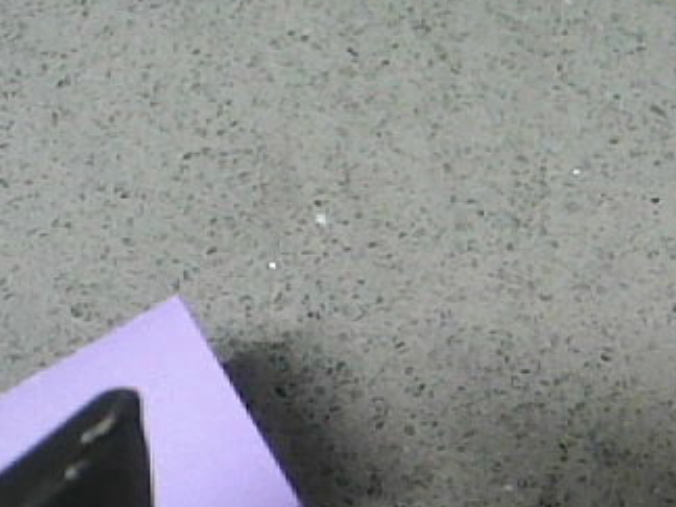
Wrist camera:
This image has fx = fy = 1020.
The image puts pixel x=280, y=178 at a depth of 33.3 centimetres.
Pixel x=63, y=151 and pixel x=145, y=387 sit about 12.1 centimetres from each other.
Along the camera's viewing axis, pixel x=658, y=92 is 33.5 centimetres out.
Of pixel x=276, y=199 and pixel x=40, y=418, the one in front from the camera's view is pixel x=40, y=418.
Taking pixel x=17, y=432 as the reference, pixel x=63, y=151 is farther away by 9.4 centimetres.
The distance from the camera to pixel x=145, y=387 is 24.9 centimetres.
